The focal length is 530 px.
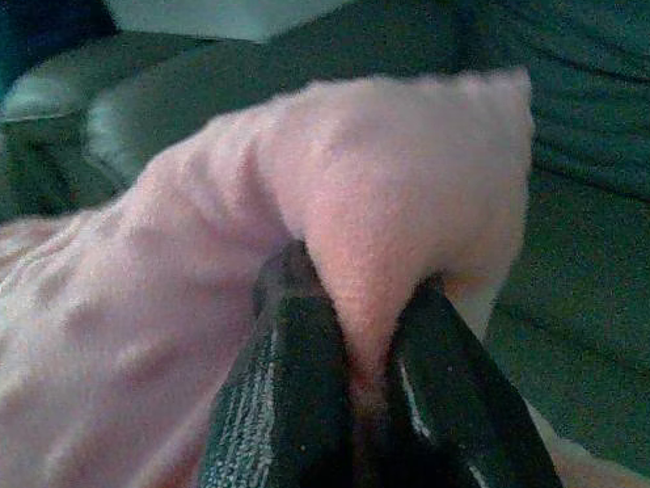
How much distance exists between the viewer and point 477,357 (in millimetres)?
66

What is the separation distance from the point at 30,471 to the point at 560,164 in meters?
0.712

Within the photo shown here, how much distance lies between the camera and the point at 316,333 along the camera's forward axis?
0.217 feet

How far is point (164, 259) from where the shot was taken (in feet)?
0.360

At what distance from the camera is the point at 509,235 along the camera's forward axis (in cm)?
10.5

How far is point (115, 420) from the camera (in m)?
0.093

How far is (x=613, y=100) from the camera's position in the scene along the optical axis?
65.0cm

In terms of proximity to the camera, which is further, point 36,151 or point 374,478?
point 36,151

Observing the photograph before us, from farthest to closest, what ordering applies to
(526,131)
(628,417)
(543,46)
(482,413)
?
(543,46) > (628,417) > (526,131) > (482,413)

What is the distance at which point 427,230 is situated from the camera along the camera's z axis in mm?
76

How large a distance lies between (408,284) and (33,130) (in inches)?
28.78

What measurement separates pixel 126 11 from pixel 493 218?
0.799 meters

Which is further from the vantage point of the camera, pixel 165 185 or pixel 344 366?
pixel 165 185

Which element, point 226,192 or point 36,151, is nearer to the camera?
point 226,192

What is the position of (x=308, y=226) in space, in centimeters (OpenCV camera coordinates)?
(-0.2, -0.3, 8.3)

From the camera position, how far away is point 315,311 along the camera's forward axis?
2.69 inches

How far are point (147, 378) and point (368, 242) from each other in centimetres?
5.3

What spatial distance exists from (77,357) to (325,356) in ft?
0.197

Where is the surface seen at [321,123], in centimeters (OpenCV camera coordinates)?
(0.0, -2.1, 9.4)

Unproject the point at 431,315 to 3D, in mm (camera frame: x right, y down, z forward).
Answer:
(14, 9, 68)

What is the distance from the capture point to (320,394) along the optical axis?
6.1 centimetres

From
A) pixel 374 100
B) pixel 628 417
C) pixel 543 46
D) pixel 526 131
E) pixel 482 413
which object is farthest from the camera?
pixel 543 46

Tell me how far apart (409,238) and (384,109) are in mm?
30
